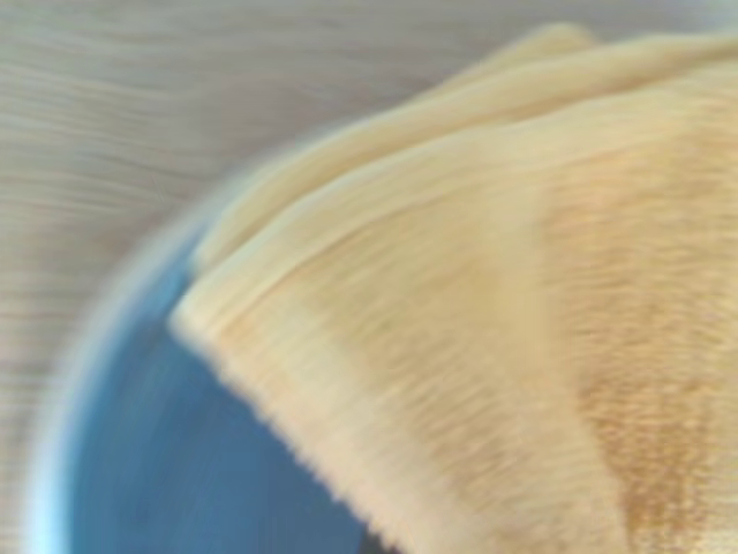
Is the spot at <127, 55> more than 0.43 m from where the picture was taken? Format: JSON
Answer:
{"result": false}
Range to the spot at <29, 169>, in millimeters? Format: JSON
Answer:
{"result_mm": 193}
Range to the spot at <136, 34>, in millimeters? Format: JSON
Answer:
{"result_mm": 188}
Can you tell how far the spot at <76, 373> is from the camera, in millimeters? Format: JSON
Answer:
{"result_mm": 197}
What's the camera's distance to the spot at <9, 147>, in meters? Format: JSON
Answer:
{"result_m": 0.192}
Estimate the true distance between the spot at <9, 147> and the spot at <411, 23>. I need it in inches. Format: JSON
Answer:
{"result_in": 4.5}
